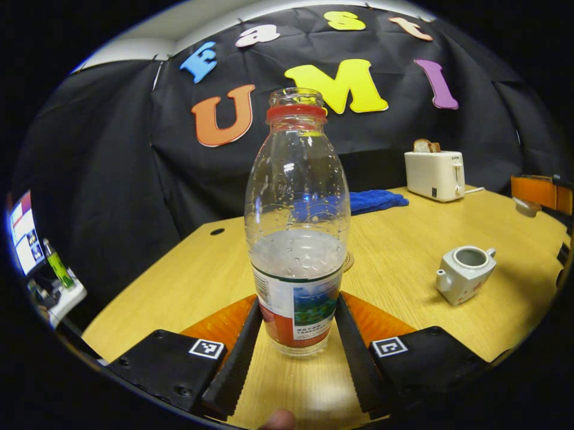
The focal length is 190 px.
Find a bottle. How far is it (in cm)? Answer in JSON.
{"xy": [298, 193], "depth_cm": 8.7}
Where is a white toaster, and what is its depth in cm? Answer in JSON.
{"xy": [433, 168], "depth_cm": 42.5}
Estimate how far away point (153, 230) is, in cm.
64.2
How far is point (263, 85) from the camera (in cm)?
56.2
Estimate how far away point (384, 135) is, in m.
0.596
